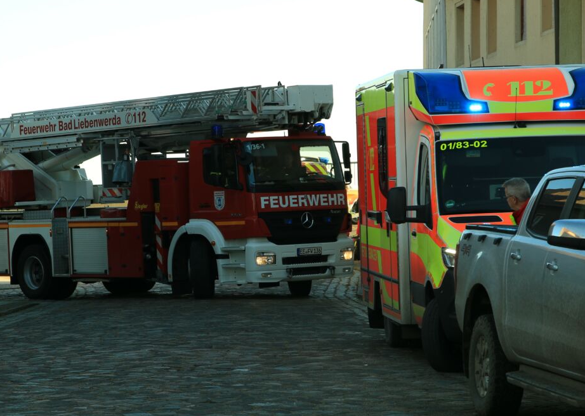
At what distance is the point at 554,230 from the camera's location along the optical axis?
7709mm

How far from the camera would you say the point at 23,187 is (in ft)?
91.7

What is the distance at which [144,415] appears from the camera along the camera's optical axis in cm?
975

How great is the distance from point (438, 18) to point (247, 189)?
17905mm

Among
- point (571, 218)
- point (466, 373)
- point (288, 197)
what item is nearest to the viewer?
point (571, 218)

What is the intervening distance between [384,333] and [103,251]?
10921 millimetres

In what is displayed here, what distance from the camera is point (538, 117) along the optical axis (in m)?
12.8

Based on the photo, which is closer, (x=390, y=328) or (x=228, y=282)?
(x=390, y=328)

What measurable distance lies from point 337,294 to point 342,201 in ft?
7.65

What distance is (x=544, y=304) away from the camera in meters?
8.30

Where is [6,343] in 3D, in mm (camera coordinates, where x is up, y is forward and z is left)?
(-1586, 16388, 3352)

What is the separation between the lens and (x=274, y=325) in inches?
719

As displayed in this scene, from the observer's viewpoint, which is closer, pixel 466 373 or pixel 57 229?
pixel 466 373

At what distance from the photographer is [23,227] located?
27.4 meters

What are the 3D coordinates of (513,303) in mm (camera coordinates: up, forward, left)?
(-609, 8876, -1410)

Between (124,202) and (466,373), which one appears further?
(124,202)

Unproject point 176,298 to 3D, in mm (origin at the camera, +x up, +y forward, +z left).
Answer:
(-1644, 25414, 2117)

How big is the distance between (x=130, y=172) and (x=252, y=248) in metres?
3.96

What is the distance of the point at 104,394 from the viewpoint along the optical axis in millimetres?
11113

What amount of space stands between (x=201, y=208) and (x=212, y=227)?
17.1 inches

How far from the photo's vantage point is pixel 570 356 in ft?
26.0

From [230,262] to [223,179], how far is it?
4.66 feet

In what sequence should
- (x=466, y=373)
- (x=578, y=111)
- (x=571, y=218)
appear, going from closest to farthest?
1. (x=571, y=218)
2. (x=466, y=373)
3. (x=578, y=111)
